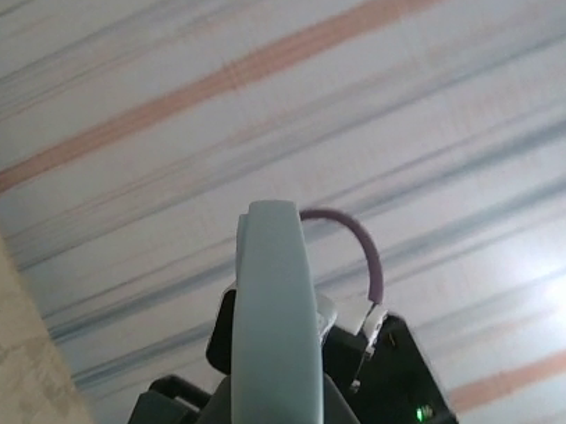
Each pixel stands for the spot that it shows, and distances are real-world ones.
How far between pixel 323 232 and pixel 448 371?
262 millimetres

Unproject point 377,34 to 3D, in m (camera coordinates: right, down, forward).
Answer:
(0.119, -0.224, 0.685)

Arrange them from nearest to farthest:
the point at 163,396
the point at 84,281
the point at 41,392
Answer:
1. the point at 163,396
2. the point at 41,392
3. the point at 84,281

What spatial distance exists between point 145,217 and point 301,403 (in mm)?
678

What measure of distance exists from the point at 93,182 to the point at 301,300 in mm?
685

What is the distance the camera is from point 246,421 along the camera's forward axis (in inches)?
2.76

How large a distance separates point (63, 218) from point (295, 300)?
708 millimetres

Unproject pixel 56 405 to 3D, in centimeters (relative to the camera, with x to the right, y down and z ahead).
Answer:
(-27.0, 23.0, 63.2)

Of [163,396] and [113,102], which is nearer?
[163,396]

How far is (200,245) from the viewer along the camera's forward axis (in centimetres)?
72.8

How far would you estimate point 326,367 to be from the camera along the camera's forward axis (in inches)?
8.44

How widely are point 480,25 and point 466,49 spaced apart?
1.29 inches

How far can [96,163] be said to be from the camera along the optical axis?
0.711 m

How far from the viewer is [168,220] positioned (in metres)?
0.723

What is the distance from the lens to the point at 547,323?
0.741m

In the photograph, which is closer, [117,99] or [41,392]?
[41,392]

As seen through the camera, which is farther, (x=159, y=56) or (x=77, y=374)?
(x=77, y=374)

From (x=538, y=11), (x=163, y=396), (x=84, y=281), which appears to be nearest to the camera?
(x=163, y=396)

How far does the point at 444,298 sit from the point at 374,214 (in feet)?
0.490

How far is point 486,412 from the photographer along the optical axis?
2.500ft

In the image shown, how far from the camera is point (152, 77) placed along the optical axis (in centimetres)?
69.4

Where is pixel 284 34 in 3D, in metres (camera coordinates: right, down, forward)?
(0.001, -0.225, 0.685)

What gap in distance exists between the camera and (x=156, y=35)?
0.685 m
